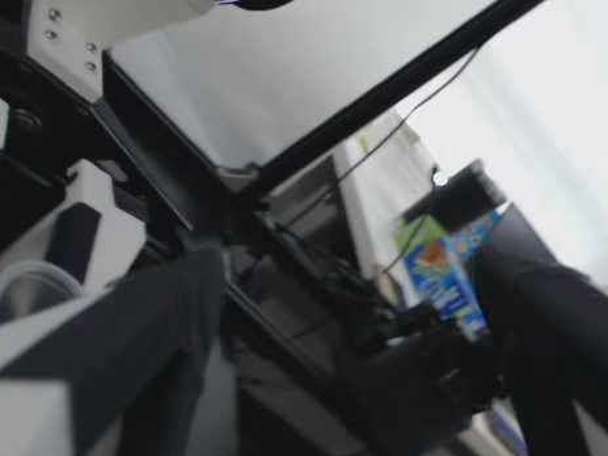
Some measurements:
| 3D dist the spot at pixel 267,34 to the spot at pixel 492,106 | 0.490 metres |
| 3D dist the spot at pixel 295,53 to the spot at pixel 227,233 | 0.224 metres |
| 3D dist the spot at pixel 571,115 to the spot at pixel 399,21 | 0.489 metres |
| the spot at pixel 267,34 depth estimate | 0.865 metres |
